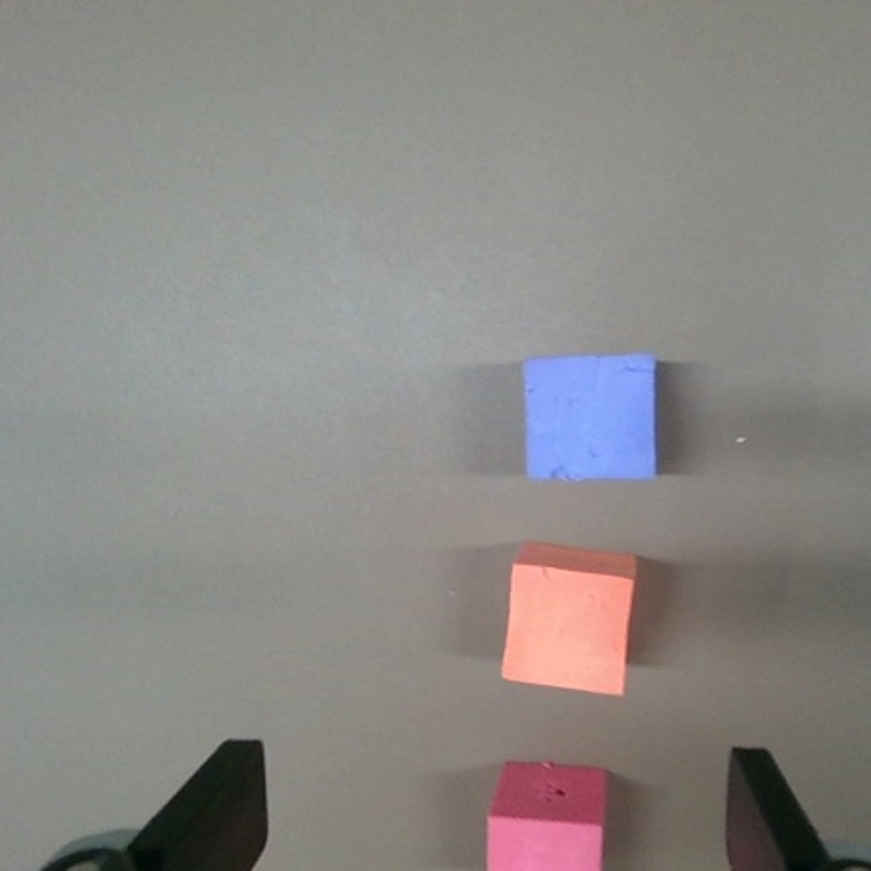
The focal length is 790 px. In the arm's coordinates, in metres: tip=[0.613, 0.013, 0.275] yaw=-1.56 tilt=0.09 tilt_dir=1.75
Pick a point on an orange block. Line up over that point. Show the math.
Orange block: at (572, 618)
Going straight down, the gripper lands at: (568, 573)
Error right in the picture ≈ 0.002 m
Error up in the picture ≈ -0.023 m
Picture right, in the arm's axes = (cos(yaw), sin(yaw)) = (cos(-1.56), sin(-1.56)) = (0.011, -1.000)
Picture up, in the arm's axes = (-sin(yaw), cos(yaw)) = (1.000, 0.011)
Move = error right × picture right + error up × picture up = 0.002 × (0.011, -1.000) + (-0.023) × (1.000, 0.011) = (-0.023, -0.002) m
Goal = tip + move = (0.613, 0.013) + (-0.023, -0.002) = (0.590, 0.011) m
Length of the move = √((-0.023)² + (-0.002)²) = 0.023 m
Lined up to begin with (within 0.02 m)? 0.023 ≥ 0.02, so no
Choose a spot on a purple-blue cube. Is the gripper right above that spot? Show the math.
Purple-blue cube: at (592, 416)
Going straight down, the gripper lands at: (568, 573)
Error right in the picture ≈ 0.013 m
Error up in the picture ≈ 0.077 m
Picture right, in the arm's axes = (cos(yaw), sin(yaw)) = (cos(-1.56), sin(-1.56)) = (0.011, -1.000)
Picture up, in the arm's axes = (-sin(yaw), cos(yaw)) = (1.000, 0.011)
Move = error right × picture right + error up × picture up = 0.013 × (0.011, -1.000) + 0.077 × (1.000, 0.011) = (0.077, -0.012) m
Goal = tip + move = (0.613, 0.013) + (0.077, -0.012) = (0.690, 0.001) m
Length of the move = √(0.077² + (-0.012)²) = 0.078 m
Lined up (within 0.02 m)? 0.078 ≥ 0.02, so no
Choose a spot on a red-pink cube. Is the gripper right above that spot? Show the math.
Red-pink cube: at (545, 869)
Going straight down, the gripper lands at: (568, 573)
Error right in the picture ≈ -0.015 m
Error up in the picture ≈ -0.160 m
Picture right, in the arm's axes = (cos(yaw), sin(yaw)) = (cos(-1.56), sin(-1.56)) = (0.011, -1.000)
Picture up, in the arm's axes = (-sin(yaw), cos(yaw)) = (1.000, 0.011)
Move = error right × picture right + error up × picture up = -0.015 × (0.011, -1.000) + (-0.160) × (1.000, 0.011) = (-0.160, 0.013) m
Goal = tip + move = (0.613, 0.013) + (-0.160, 0.013) = (0.453, 0.026) m
Length of the move = √((-0.160)² + 0.013²) = 0.161 m
Lined up (within 0.02 m)? 0.161 ≥ 0.02, so no
